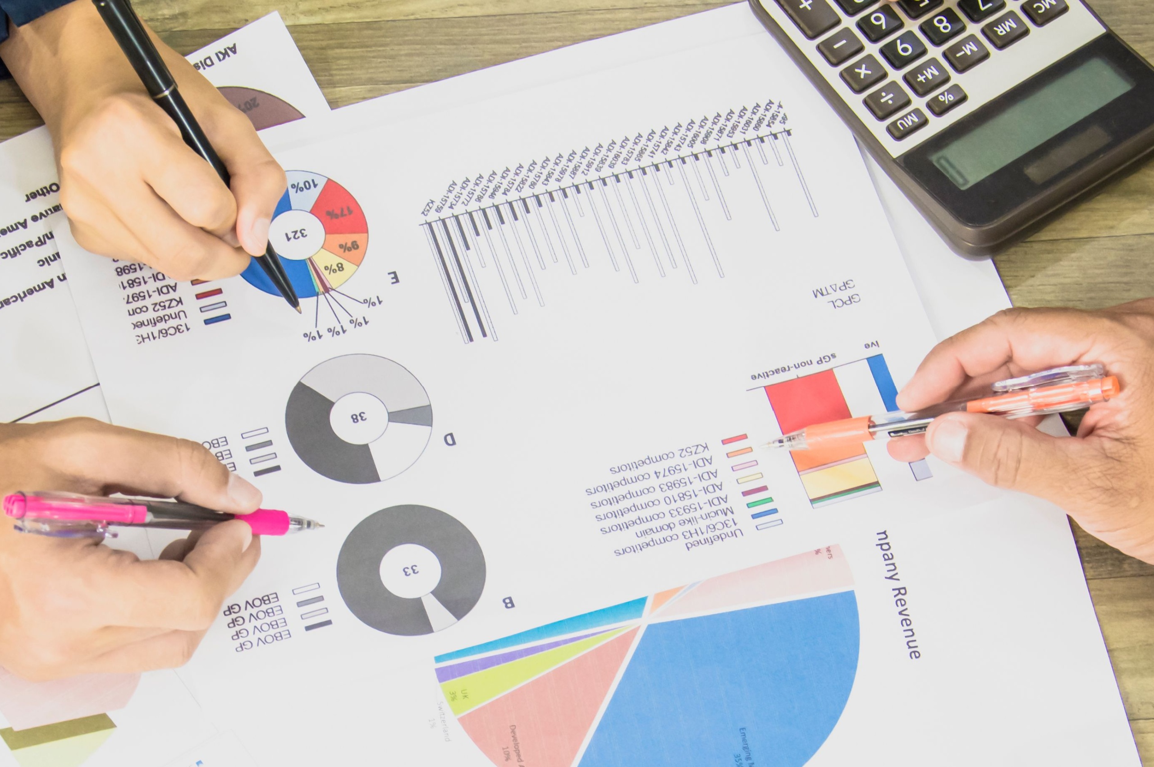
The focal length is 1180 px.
**Question:** What distance is there between the orange pen seen at (997, 403) and the pen clip seen at (1050, 378)? Use cm.
**Answer:** 2.5 cm

**Question:** What's the camera depth reading for the pen clip seen at (1050, 378)? Use cm.
**Answer:** 46.1 cm

**Question:** How far is the orange pen seen at (997, 403) from me, looking through this camera? Use cm.
**Answer:** 45.6 cm

**Question:** how far apart the spot at pixel (9, 250) and the spot at pixel (267, 427)
Use cm.
**Answer:** 13.5 cm

**Question:** Work out how far the spot at pixel (983, 591) is from the camera's viewpoint. Use cm.
**Answer:** 49.0 cm

**Question:** depth of the spot at pixel (9, 250)
Use cm.
**Answer:** 49.8 cm

**Question:** How far into the scene is the spot at pixel (267, 427), counting from the camera? Use cm.
**Answer:** 49.0 cm

**Question:** how far away is the spot at pixel (1128, 613) from the camera in this shot
Use cm.
**Answer:** 49.0 cm

